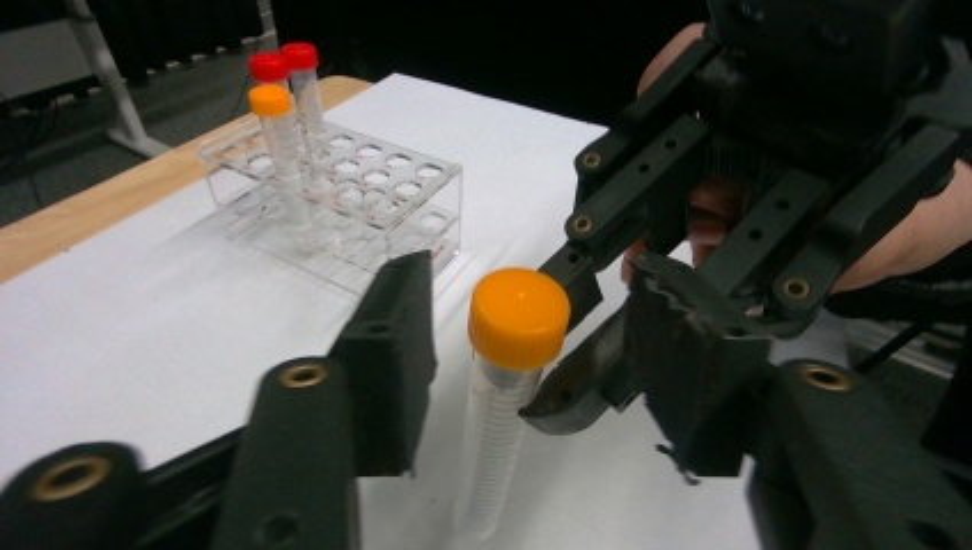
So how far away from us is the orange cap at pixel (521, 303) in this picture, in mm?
109 millimetres
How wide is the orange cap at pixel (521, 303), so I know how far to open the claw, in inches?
0.8 inches
